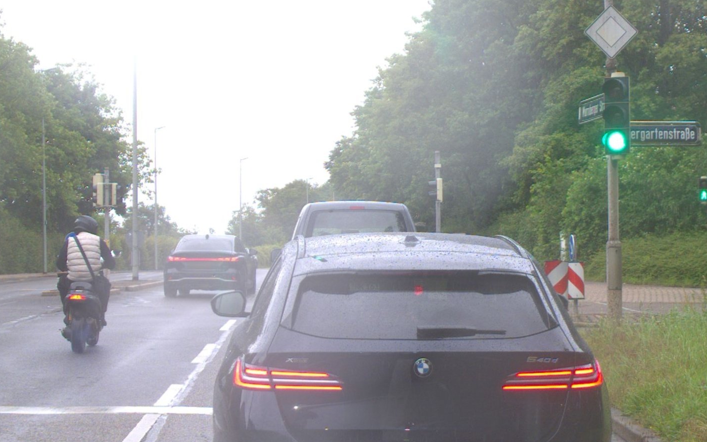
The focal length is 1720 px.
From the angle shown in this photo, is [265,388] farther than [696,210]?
No

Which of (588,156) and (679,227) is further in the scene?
(588,156)

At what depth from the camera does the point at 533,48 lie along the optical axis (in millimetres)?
60438

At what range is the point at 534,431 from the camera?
7.22 meters

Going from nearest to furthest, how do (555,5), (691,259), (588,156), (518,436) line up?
(518,436) < (691,259) < (588,156) < (555,5)

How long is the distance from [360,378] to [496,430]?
607 millimetres

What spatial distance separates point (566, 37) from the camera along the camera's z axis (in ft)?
191

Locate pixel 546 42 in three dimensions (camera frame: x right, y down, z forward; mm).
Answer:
(6754, -6183, 60004)

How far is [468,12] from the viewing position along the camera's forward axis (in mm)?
65011

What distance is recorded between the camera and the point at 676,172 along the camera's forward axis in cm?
4873

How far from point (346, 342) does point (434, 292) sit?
42 cm

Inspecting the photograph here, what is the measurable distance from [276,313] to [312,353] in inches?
9.1

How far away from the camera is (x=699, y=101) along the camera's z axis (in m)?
55.7

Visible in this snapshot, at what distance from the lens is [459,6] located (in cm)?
6799

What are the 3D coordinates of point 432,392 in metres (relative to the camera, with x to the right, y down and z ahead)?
(0.33, 0.71, 7.20)

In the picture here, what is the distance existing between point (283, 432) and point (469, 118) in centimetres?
5630

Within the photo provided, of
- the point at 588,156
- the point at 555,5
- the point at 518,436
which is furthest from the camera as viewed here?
the point at 555,5

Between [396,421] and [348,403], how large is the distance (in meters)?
0.22

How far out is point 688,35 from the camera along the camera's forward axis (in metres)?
56.1

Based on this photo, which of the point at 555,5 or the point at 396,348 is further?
the point at 555,5

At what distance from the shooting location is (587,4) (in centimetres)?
5834

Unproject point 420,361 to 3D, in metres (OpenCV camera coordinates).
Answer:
(0.28, 0.58, 7.23)

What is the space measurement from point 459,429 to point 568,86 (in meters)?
52.2
